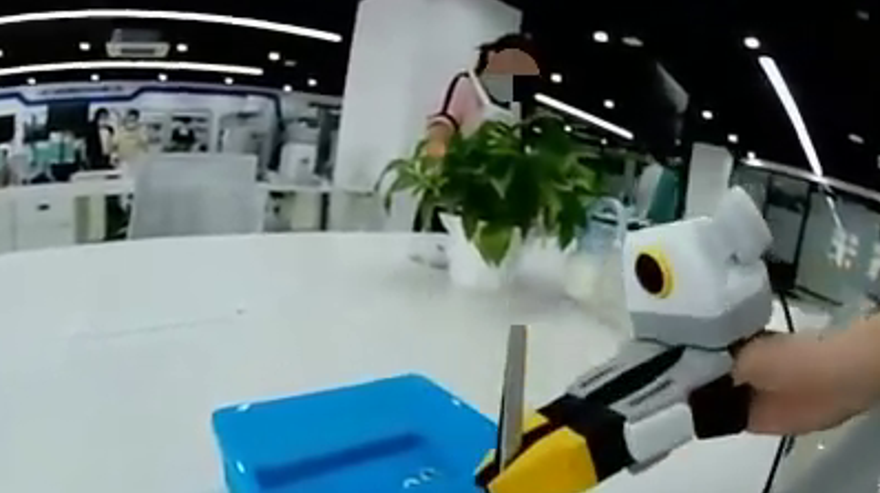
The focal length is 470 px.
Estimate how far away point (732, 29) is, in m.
2.535
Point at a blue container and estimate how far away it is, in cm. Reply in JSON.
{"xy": [352, 476], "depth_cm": 30.8}
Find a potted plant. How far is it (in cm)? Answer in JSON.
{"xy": [509, 184], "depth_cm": 74.0}
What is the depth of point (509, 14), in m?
3.110
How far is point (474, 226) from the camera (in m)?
0.788
